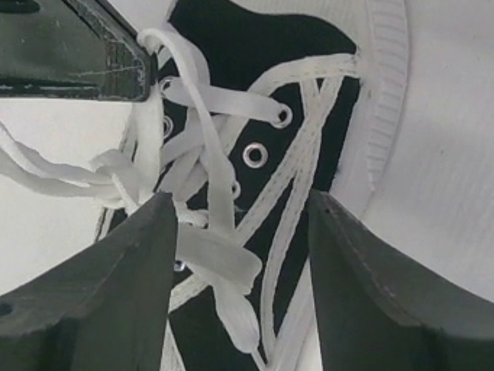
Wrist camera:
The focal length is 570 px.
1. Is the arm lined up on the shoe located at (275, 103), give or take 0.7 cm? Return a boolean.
false
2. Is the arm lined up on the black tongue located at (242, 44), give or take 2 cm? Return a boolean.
true
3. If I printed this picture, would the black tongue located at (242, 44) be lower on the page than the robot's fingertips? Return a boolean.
False.
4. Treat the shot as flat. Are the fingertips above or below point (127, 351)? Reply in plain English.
In the shot, the fingertips are above point (127, 351).
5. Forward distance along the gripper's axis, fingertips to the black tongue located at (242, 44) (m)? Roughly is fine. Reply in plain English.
Looking down the gripper's axis, the fingertips are behind the black tongue located at (242, 44) by 0.07 m.
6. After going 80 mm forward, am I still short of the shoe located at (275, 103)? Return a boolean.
false
